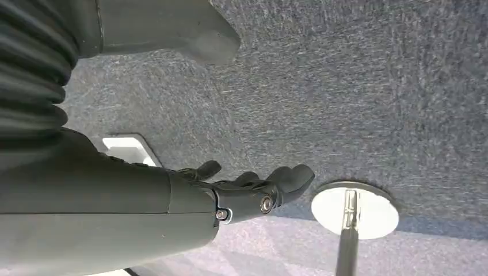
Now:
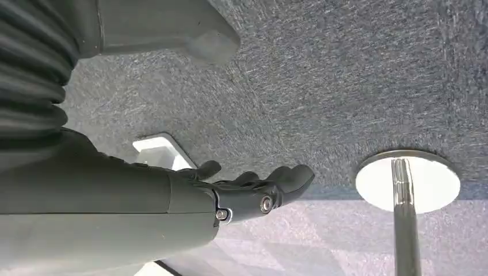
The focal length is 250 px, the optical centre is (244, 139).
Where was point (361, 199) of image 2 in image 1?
[315, 220]
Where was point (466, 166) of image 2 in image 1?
[405, 202]
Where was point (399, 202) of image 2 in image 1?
[346, 227]
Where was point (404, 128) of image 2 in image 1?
[357, 163]
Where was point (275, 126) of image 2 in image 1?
[244, 144]
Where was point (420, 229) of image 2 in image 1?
[363, 253]
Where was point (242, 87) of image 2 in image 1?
[217, 104]
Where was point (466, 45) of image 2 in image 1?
[410, 103]
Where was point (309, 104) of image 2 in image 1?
[277, 129]
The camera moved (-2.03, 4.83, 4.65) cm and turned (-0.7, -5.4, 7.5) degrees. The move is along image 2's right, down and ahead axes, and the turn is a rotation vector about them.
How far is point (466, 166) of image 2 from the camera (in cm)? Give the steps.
In image 1: (405, 202)
Lens distortion: small
Corrected for the turn = (405, 202) rotated by (0.7, 5.4, -7.5) degrees = (447, 179)
Parallax in x = 447 − 466 = -19 px
Pixels from centre = 447 − 244 = 203 px
Depth = (focal length × move right − pixels from centre × move ahead) / parallax = (250 × (-2.03) − 203 × 4.65) / (-19) = (-507.5 − 943.95) / (-19) = -1451.45 / (-19) = 76.4 cm
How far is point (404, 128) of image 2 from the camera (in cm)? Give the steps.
In image 1: (357, 163)
Lens distortion: small
Corrected for the turn = (357, 163) rotated by (0.7, 5.4, -7.5) degrees = (389, 144)
Parallax in y = 144 − 128 = 16 px
Pixels from centre = 144 − 139 = 5 px
Depth = (focal length × move down − pixels from centre × move ahead) / parallax = (250 × 4.83 − 5 × 4.65) / 16 = (1207.5 − 23.25) / 16 = 1184.25 / 16 = 74.0 cm
